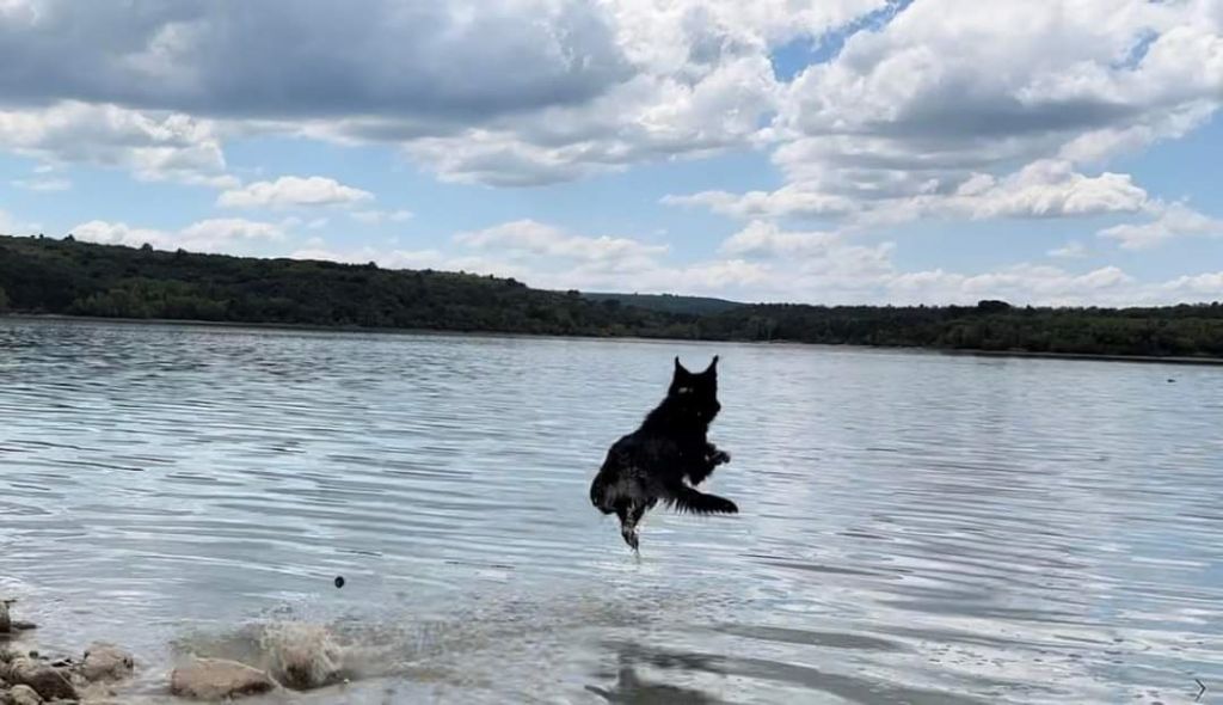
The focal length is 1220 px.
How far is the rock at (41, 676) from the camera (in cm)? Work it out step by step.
Edges: (6, 667), (79, 698)
True size ≈ 43.5 cm
Apparent size = sqrt((79 - 6)^2 + (698 - 667)^2) = 79 px
Depth = focal length * true size / apparent size = 1220 * 43.5 / 79 = 671.8 cm
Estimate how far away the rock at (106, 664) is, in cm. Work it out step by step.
Edges: (78, 662), (134, 662)
True size ≈ 34.1 cm
Apparent size = 134 - 78 = 56 px
Depth = focal length * true size / apparent size = 1220 * 34.1 / 56 = 742.9 cm
